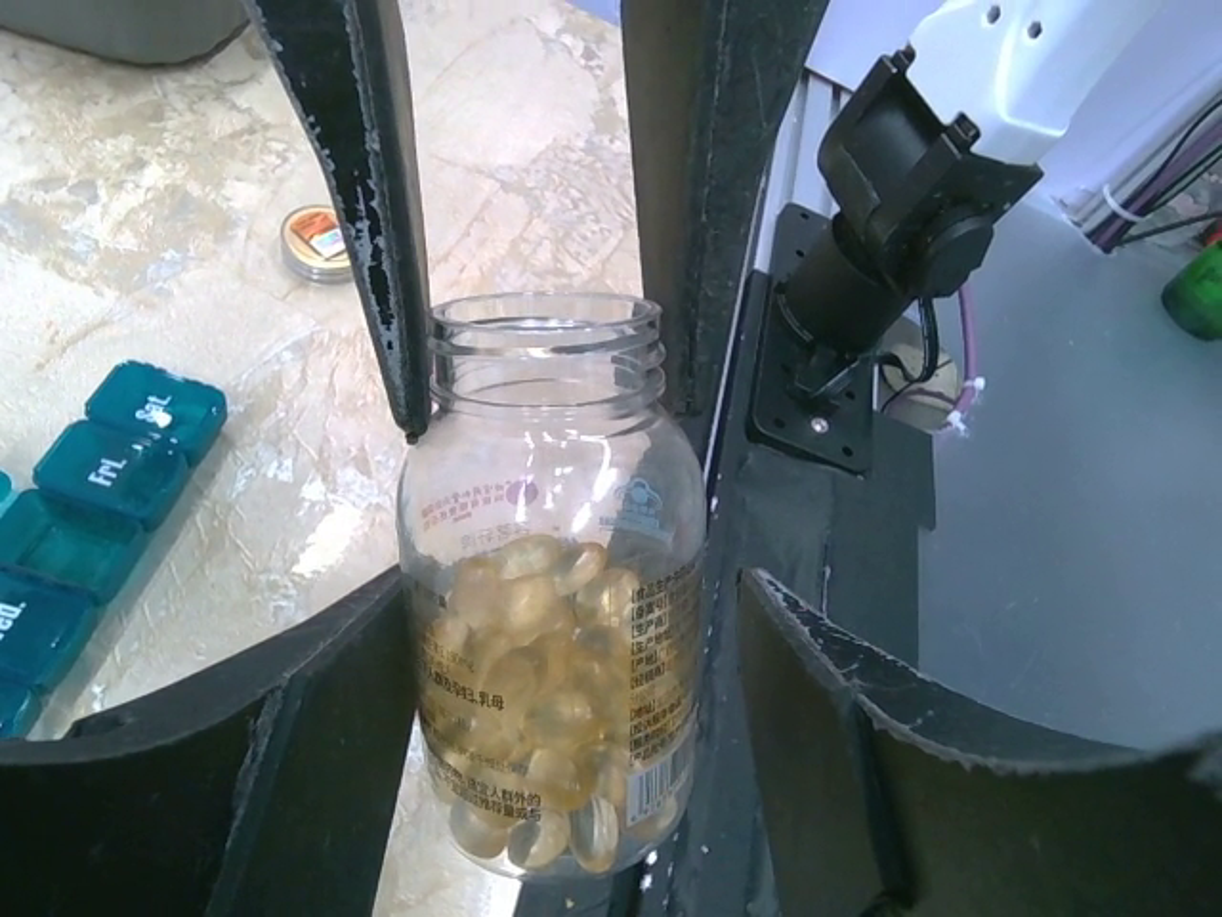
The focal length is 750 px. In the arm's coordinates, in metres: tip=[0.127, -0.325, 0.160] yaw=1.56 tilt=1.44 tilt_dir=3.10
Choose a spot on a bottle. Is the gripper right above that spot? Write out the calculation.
Bottle: pixel (554, 488)
Spot straight below the gripper: (582, 587)
Gap right in the image: about -0.015 m
Gap up in the image: about -0.006 m (measured in the arm's xy plane; from this camera angle, the point appears above the landing spot)
Image right, in the arm's axes = (cos(yaw), sin(yaw)) = (cos(1.56), sin(1.56)) = (0.011, 1.000)
Image up, in the arm's axes = (-sin(yaw), cos(yaw)) = (-1.000, 0.011)
Move = gap right * image right + gap up * image up = -0.015 * (0.011, 1.000) + (-0.006) * (-1.000, 0.011) = (0.006, -0.015) m
New position = tip + move = (0.127, -0.325) + (0.006, -0.015) = (0.133, -0.340) m
Length of the move = sqrt(0.006^2 + (-0.015)^2) = 0.016 m
Lined up (within 0.02 m)? 0.016 < 0.02, so yes
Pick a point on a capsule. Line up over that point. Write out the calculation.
Capsule: pixel (596, 822)
Spot straight below the gripper: (582, 587)
Gap right in the image: about 0.005 m
Gap up in the image: about -0.043 m
Image right, in the arm's axes = (cos(yaw), sin(yaw)) = (cos(1.56), sin(1.56)) = (0.011, 1.000)
Image up, in the arm's axes = (-sin(yaw), cos(yaw)) = (-1.000, 0.011)
Move = gap right * image right + gap up * image up = 0.005 * (0.011, 1.000) + (-0.043) * (-1.000, 0.011) = (0.043, 0.005) m
New position = tip + move = (0.127, -0.325) + (0.043, 0.005) = (0.170, -0.320) m
Length of the move = sqrt(0.043^2 + 0.005^2) = 0.043 m
Lined up before moving (within 0.02 m)? 0.043 >= 0.02, so no
